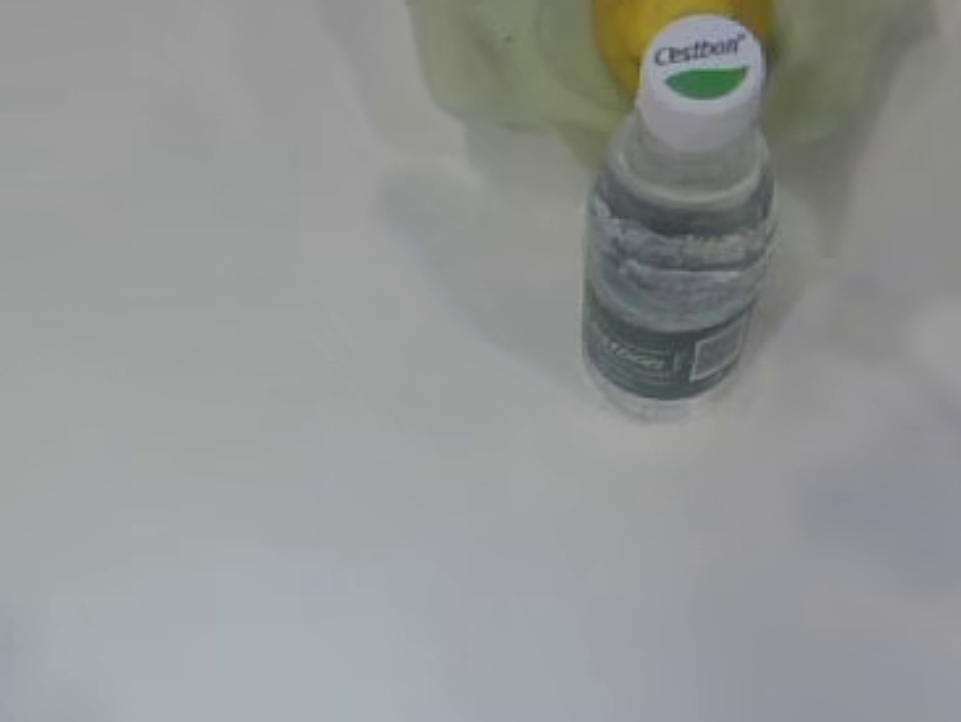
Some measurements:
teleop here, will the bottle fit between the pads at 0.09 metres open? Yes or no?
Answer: Yes
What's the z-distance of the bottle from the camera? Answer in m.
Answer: 0.368 metres
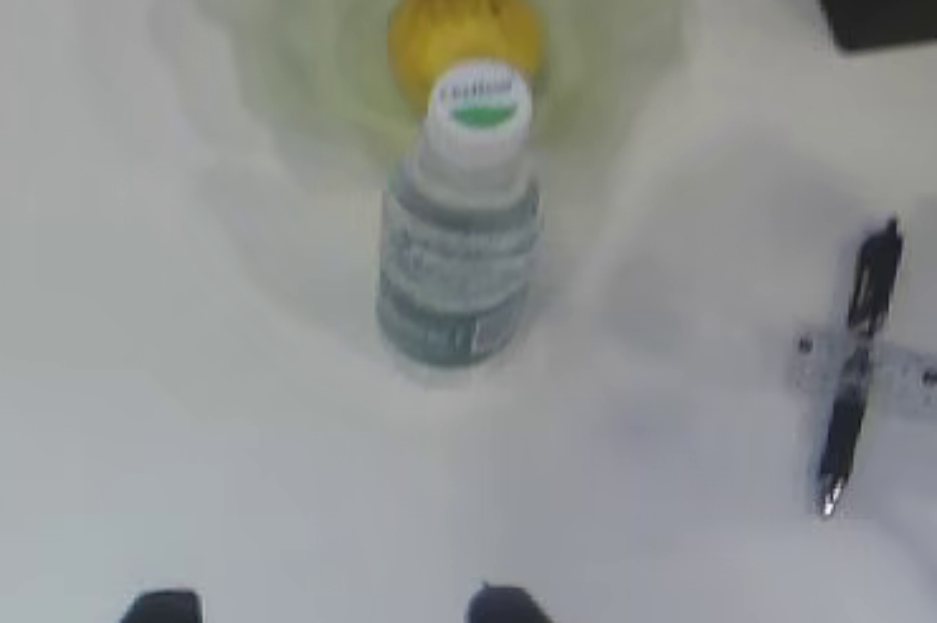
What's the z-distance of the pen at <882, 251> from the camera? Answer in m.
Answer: 0.541 metres
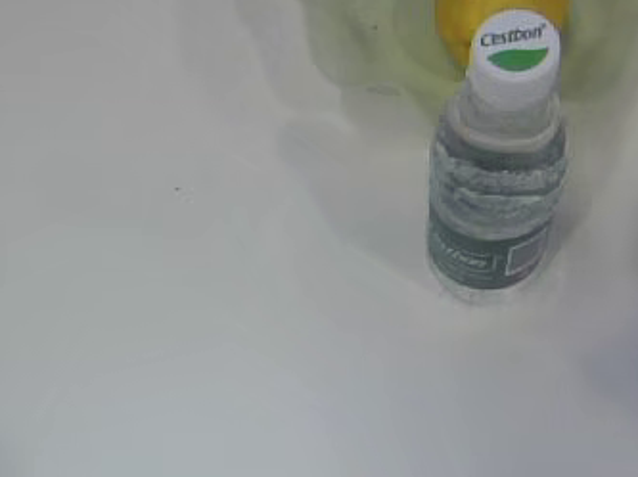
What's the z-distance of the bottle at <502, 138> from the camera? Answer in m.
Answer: 0.368 metres
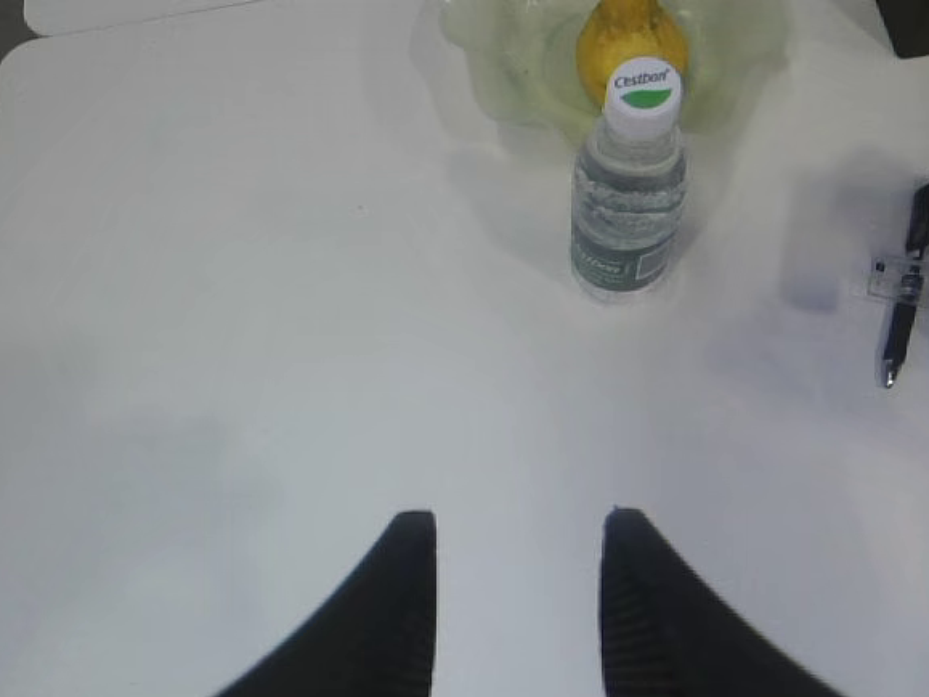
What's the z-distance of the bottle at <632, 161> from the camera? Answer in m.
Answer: 0.358 metres
